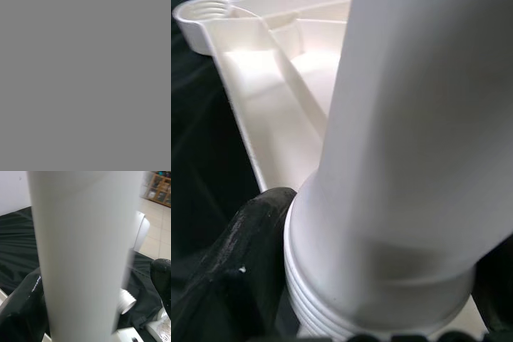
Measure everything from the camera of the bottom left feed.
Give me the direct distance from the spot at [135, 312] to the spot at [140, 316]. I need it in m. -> Around 0.014 metres.
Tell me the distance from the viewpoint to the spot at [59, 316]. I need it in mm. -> Around 64 millimetres.
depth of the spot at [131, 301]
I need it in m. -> Around 0.323 metres.
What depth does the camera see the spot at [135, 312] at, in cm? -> Around 34.7 centimetres.
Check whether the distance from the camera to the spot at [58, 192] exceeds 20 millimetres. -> Yes.
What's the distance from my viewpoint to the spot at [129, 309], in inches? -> Around 13.9 inches.
